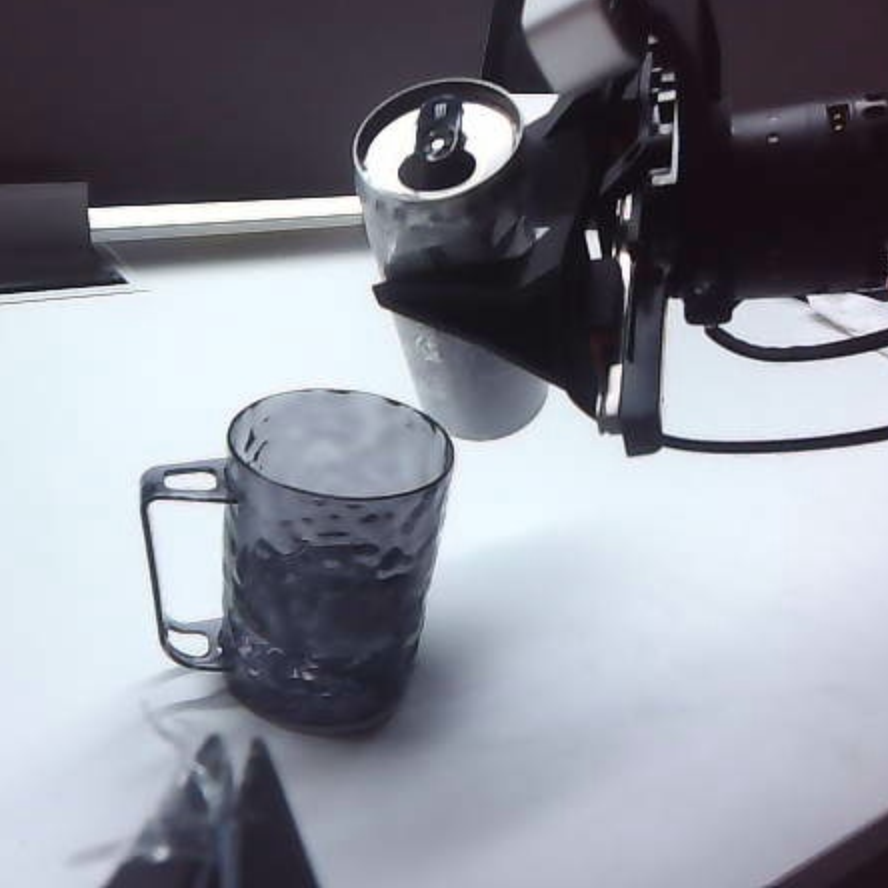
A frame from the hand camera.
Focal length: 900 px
How far am I from the can, measured at the fingertips? (in cm) Tell me briefly.
Approximately 21.9 centimeters.
